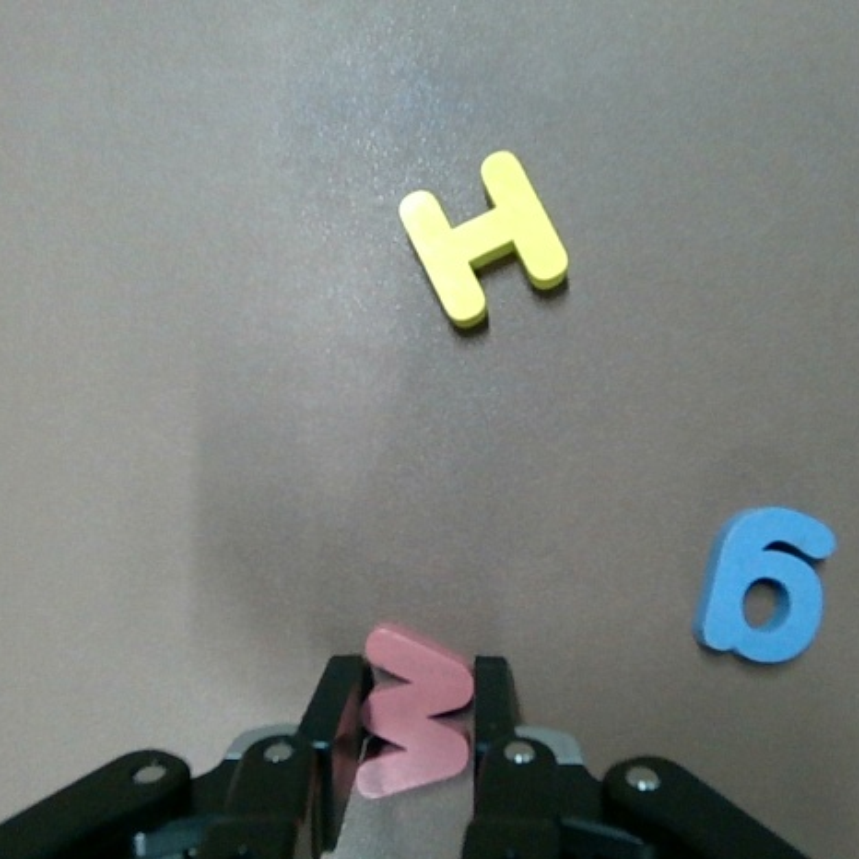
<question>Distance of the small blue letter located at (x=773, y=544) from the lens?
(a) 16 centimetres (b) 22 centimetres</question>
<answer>a</answer>
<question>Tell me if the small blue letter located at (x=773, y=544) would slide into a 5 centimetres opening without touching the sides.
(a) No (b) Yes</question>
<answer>b</answer>
